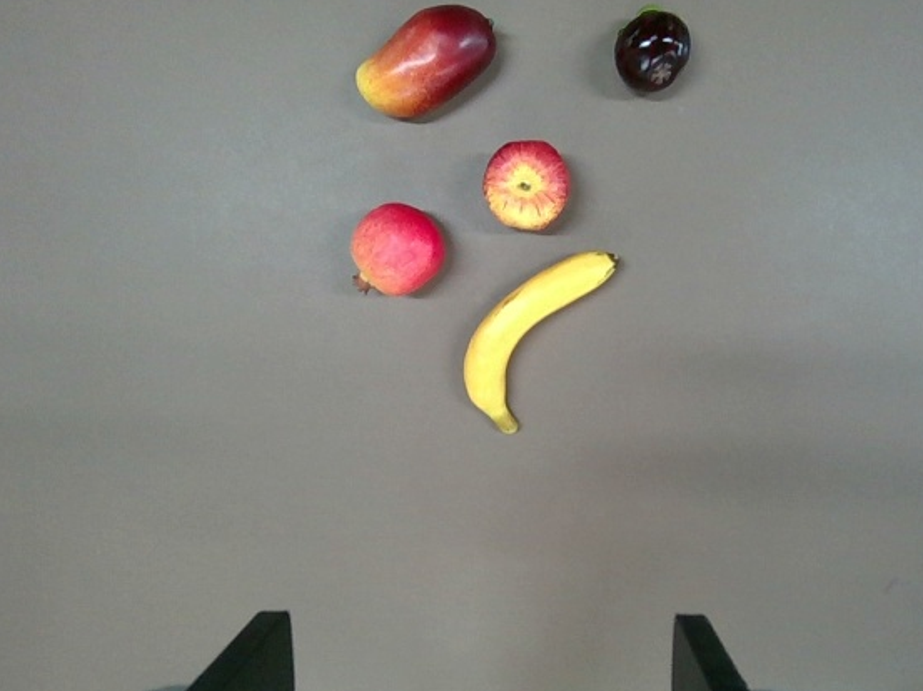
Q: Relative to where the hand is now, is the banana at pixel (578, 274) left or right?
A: right
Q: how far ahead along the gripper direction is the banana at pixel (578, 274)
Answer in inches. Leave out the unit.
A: 16.5
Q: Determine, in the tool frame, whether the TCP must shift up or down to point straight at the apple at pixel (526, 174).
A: up
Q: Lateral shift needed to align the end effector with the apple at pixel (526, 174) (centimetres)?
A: right: 1.3
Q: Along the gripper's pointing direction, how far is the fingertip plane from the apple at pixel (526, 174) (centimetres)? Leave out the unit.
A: 38.2
